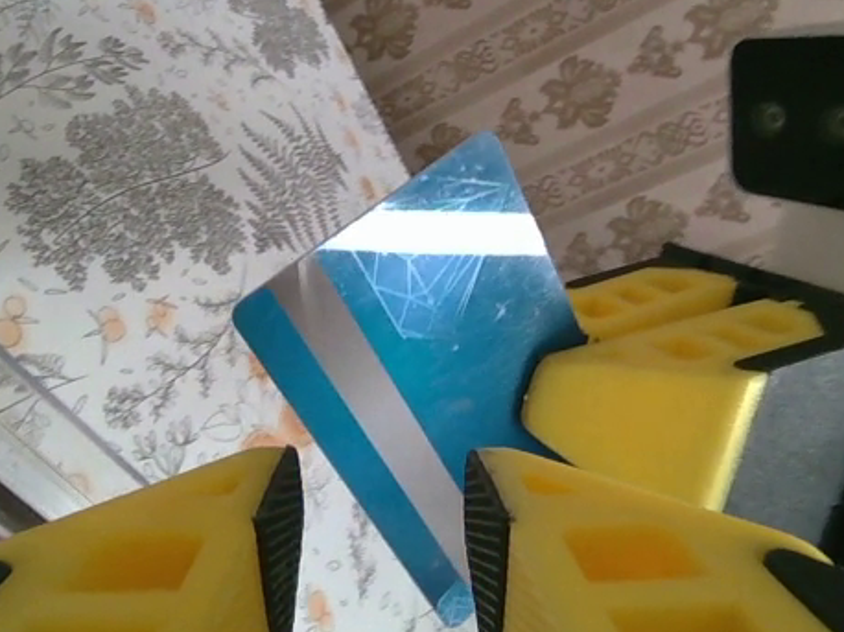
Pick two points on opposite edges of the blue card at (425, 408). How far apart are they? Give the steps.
Real size ≈ 5.3 cm
Edge pixels: (337, 471), (570, 306)
Size in pixels = sqrt((570 - 337)^2 + (471 - 306)^2) = 286 px
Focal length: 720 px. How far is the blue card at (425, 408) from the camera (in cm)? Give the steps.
Depth = focal length * real size / size in pixels = 720 * 5.3 / 286 = 13.3 cm
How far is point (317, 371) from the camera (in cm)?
11.9
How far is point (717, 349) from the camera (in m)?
0.134
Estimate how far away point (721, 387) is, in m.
0.122
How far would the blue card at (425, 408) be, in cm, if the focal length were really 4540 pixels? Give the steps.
Depth = focal length * real size / size in pixels = 4540 * 5.3 / 286 = 84.1 cm
